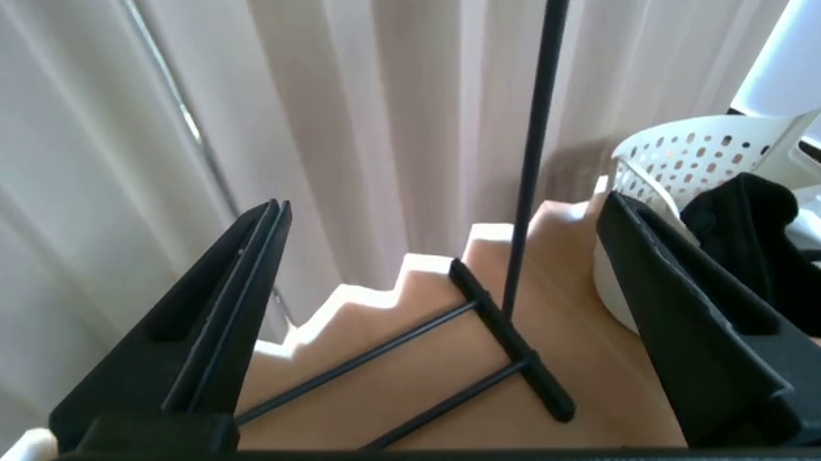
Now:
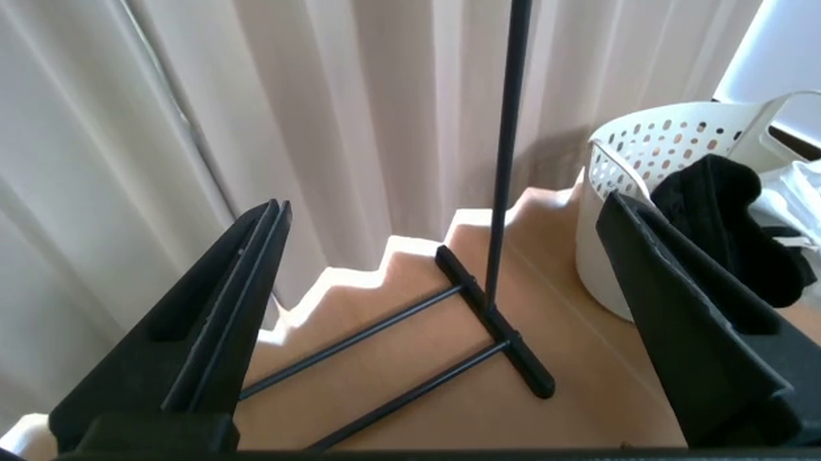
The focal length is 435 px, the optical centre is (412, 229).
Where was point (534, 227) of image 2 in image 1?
[550, 241]
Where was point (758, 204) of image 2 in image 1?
[796, 226]
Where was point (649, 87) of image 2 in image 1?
[669, 98]
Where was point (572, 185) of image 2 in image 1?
[589, 198]
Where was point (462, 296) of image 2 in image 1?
[477, 313]
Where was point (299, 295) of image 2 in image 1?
[310, 311]
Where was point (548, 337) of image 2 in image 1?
[567, 357]
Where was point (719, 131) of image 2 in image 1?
[745, 145]
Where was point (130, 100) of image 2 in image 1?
[141, 114]
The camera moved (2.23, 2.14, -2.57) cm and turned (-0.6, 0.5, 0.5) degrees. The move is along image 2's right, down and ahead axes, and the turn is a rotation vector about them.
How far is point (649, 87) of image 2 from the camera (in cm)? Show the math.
Same point in image 1: (669, 98)
Lens distortion: small
With the camera's turn undone = (669, 98) rotated by (0.6, -0.5, -0.5) degrees = (664, 91)
Shift in x = 664 - 649 = 15 px
Pixels from centre = 664 - 412 = 252 px
Depth = (focal length · move right - pixels from centre · move ahead) / shift = (435 · 2.23 - 252 · (-2.57)) / 15 = (970.05 - (-647.64)) / 15 = 1617.69 / 15 = 107.8 cm
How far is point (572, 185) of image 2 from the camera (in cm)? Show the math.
Same point in image 1: (589, 198)
Lens distortion: small
With the camera's turn undone = (589, 198) rotated by (0.6, -0.5, -0.5) degrees = (584, 192)
Shift in x = 584 - 572 = 12 px
Pixels from centre = 584 - 412 = 172 px
Depth = (focal length · move right - pixels from centre · move ahead) / shift = (435 · 2.23 - 172 · (-2.57)) / 12 = (970.05 - (-442.04)) / 12 = 1412.09 / 12 = 117.7 cm
